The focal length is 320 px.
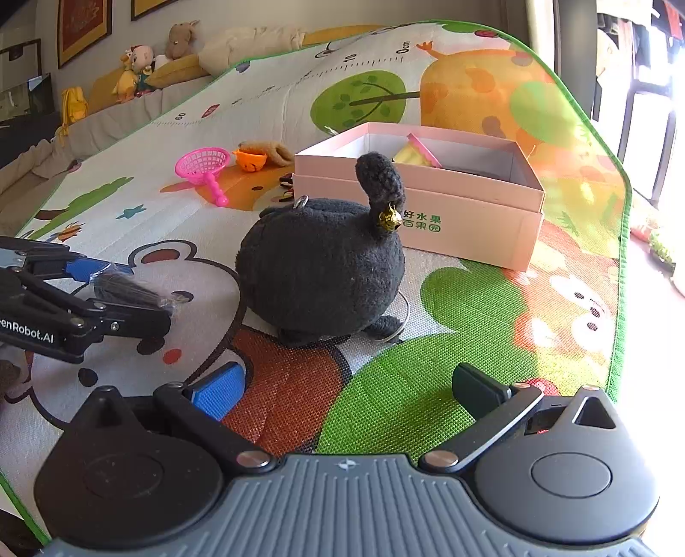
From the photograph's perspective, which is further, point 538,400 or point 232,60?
point 232,60

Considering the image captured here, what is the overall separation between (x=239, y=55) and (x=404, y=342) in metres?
1.142

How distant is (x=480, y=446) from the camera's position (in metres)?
0.061

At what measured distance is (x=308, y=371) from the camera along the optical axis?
16.1 centimetres

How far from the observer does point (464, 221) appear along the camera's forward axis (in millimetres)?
221

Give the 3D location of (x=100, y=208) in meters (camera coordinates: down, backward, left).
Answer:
(-0.127, -0.384, 0.390)

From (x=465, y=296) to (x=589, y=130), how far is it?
15.74 inches

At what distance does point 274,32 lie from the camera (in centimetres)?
81.0

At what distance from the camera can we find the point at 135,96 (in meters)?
1.102

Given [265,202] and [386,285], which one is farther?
[265,202]

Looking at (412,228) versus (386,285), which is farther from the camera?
(412,228)

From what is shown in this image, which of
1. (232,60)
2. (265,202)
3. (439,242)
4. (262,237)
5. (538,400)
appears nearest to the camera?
(538,400)

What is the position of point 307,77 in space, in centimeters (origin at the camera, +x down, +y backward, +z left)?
(-40.3, -51.2, 7.5)

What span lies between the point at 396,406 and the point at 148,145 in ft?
2.632

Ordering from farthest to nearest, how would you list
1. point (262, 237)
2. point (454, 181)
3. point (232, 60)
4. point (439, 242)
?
1. point (232, 60)
2. point (439, 242)
3. point (454, 181)
4. point (262, 237)

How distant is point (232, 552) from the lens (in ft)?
0.104

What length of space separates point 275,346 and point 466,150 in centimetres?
33.5

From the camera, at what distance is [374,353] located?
17.1cm

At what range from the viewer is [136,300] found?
0.173m

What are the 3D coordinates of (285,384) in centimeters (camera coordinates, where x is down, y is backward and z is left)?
(4.8, -15.4, 3.1)

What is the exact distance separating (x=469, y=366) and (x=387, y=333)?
6.1 cm

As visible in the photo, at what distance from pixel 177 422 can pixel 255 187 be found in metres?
0.356

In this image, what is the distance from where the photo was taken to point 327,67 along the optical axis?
0.502m
